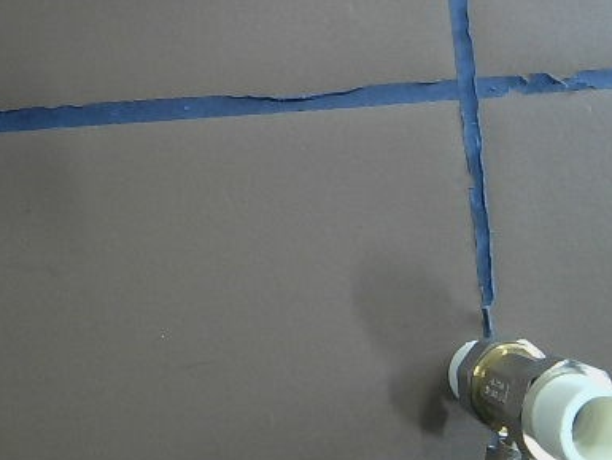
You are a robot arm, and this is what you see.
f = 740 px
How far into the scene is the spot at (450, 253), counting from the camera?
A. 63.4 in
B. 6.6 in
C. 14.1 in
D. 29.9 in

C.

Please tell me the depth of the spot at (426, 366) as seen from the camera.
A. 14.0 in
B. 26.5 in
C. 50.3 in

A.

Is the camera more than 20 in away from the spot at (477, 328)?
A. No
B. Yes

A.

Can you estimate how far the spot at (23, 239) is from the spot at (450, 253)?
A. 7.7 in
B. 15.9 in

A.

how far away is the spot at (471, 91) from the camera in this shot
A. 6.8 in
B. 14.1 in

B.

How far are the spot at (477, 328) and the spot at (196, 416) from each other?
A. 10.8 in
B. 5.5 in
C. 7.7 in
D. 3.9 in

B.

